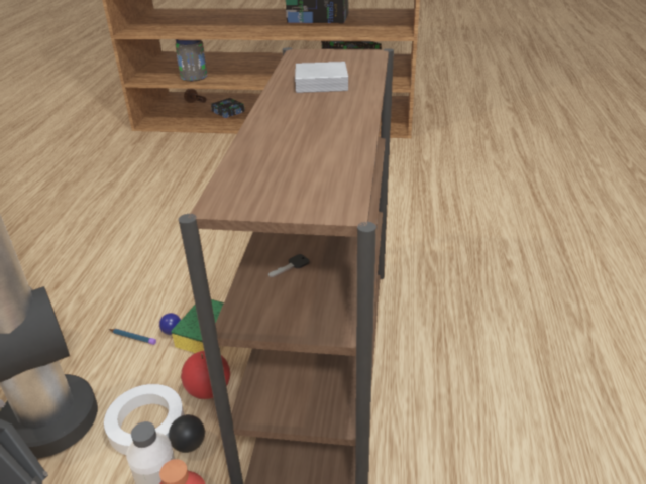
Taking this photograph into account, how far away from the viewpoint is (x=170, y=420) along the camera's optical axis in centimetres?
86.9

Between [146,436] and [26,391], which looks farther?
[26,391]

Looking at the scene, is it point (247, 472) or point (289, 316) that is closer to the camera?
point (289, 316)

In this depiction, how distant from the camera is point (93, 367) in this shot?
995 millimetres

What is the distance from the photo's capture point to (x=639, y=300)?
1096 millimetres

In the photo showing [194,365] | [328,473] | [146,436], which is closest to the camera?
[146,436]

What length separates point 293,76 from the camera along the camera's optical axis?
831 millimetres

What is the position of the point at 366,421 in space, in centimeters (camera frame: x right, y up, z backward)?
(4.8, -19.8, -64.4)

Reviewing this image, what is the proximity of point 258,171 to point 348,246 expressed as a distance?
0.189 metres

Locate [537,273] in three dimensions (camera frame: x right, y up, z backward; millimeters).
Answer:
(428, -63, -1172)

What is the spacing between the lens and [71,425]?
2.803ft

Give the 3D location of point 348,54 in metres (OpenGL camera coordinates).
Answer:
(0.040, 0.289, -0.905)

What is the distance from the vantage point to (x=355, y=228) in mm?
509

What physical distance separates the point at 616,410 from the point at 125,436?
73.3 centimetres

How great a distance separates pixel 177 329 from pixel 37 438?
0.874ft

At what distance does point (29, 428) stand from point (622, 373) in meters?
0.918

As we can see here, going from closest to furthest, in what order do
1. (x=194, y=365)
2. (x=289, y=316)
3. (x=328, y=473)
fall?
(x=289, y=316)
(x=328, y=473)
(x=194, y=365)

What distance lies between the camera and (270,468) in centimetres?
81.4

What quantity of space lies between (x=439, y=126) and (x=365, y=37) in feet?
1.225

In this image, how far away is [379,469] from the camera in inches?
32.29

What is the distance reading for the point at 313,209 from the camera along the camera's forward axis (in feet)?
1.748

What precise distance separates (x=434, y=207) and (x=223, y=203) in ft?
3.012
